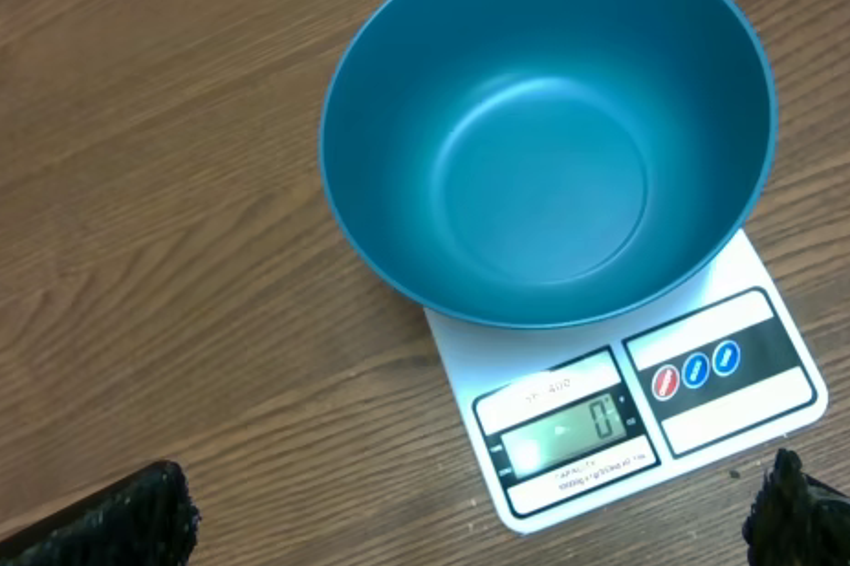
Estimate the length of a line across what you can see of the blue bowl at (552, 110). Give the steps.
Actual span ≈ 16.6 cm
Edges: (321, 141), (773, 141)
Span in the image = 773 − 321 = 452 px
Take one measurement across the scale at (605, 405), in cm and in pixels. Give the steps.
Actual span ≈ 15.2 cm
Edges: (465, 427), (786, 313)
Span in the image = √((786 − 465)² + (427 − 313)²) = 341 px
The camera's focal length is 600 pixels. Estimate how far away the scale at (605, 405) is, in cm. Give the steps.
Depth = focal length × actual span ÷ span in the image = 600 × 15.2 ÷ 341 = 26.7 cm
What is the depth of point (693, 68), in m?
0.248
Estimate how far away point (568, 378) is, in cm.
26.9
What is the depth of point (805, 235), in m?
0.293
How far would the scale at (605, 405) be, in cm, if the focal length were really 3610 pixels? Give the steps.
Depth = focal length × actual span ÷ span in the image = 3610 × 15.2 ÷ 341 = 160.9 cm
